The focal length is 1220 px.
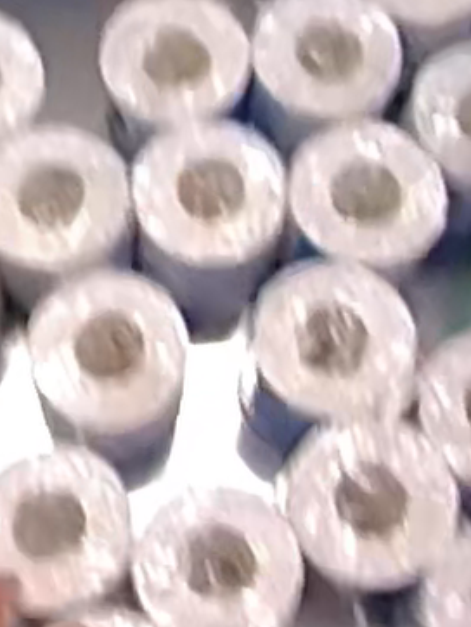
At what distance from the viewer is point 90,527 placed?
0.704m

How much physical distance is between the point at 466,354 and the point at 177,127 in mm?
234

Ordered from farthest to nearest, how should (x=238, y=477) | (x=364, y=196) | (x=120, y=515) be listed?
(x=238, y=477)
(x=364, y=196)
(x=120, y=515)

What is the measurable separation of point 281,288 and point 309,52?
0.554ft

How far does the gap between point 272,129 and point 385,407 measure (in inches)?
8.08

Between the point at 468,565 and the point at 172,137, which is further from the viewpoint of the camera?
the point at 172,137

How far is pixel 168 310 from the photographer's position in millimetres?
751

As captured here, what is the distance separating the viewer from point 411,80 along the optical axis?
831 mm

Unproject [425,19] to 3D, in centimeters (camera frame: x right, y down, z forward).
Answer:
(12.8, -20.0, 85.7)

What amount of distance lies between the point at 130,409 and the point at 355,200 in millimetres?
199

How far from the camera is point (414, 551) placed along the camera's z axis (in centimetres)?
71.6

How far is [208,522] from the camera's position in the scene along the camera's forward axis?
0.710 meters

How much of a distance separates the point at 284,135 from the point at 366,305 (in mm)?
135

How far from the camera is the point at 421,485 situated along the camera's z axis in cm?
73.3

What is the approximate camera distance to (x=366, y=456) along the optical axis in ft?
2.426

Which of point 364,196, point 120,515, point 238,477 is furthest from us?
point 238,477

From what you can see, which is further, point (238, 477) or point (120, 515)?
point (238, 477)

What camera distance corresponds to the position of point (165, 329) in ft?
2.456

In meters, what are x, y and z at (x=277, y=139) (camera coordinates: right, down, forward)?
(0.028, -0.116, 0.821)

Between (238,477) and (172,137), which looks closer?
(172,137)

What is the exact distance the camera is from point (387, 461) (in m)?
0.740

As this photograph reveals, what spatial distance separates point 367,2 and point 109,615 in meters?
0.439

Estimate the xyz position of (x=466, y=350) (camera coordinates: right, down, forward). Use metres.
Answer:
(0.143, 0.024, 0.777)
